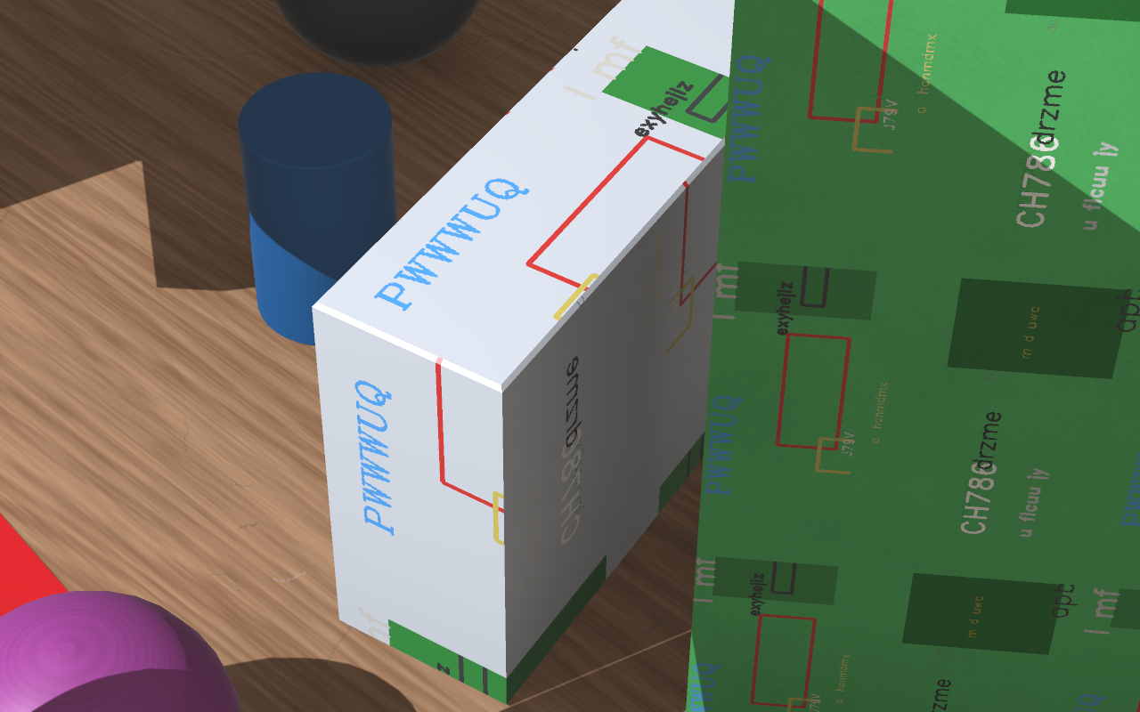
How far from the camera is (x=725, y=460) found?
1.421 feet

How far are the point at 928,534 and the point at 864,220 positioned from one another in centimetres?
7.5

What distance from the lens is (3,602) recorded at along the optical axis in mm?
512

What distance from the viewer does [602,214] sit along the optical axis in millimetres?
464

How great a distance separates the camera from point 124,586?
1.691 ft

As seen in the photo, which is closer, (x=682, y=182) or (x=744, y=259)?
(x=744, y=259)

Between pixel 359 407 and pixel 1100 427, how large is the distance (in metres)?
0.133

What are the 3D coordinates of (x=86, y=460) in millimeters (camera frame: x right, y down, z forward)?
(-105, 23, 541)

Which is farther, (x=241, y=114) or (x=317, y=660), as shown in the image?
(x=241, y=114)

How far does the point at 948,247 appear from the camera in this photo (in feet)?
1.293

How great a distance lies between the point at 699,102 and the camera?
488 mm

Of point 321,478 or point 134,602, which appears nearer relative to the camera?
point 134,602

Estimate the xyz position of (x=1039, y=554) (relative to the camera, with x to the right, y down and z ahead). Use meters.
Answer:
(0.083, 0.035, 0.443)

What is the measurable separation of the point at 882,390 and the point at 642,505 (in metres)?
0.111

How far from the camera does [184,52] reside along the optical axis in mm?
643

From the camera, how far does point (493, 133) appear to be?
0.480 metres

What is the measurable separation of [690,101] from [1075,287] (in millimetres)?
114
